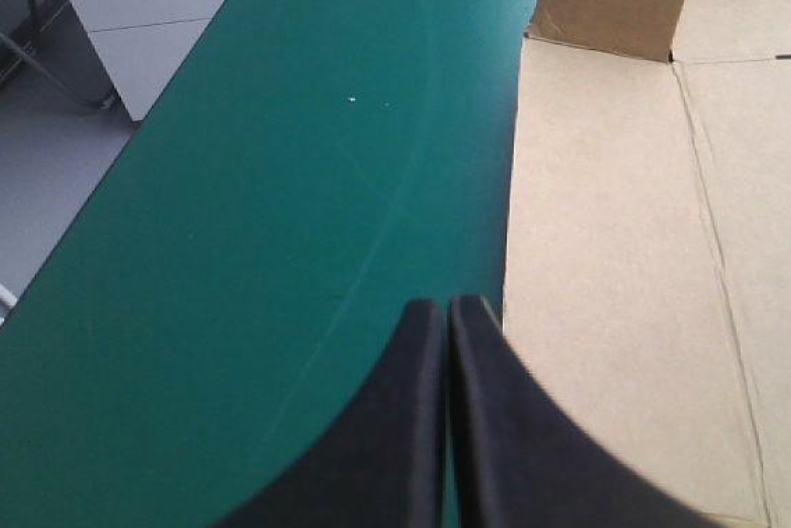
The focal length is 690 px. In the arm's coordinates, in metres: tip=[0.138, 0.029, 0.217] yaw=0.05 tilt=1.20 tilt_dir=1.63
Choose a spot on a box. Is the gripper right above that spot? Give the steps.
Box: at (698, 270)
Where the gripper would land: below the image
Offset right in the image ≈ 0.116 m
Offset up in the image ≈ 0.140 m
Image right, in the arm's axes = (cos(yaw), sin(yaw)) = (cos(0.05), sin(0.05)) = (0.999, 0.050)
Image up, in the arm's axes = (-sin(yaw), cos(yaw)) = (-0.050, 0.999)
Move = offset right × image right + offset up × image up = 0.116 × (0.999, 0.050) + 0.140 × (-0.050, 0.999) = (0.109, 0.146) m
Goal = tip + move = (0.138, 0.029) + (0.109, 0.146) = (0.247, 0.175) m
Distance to move = √(0.109² + 0.146²) = 0.182 m
Lined up (within 0.02 m)? 0.182 ≥ 0.02, so no
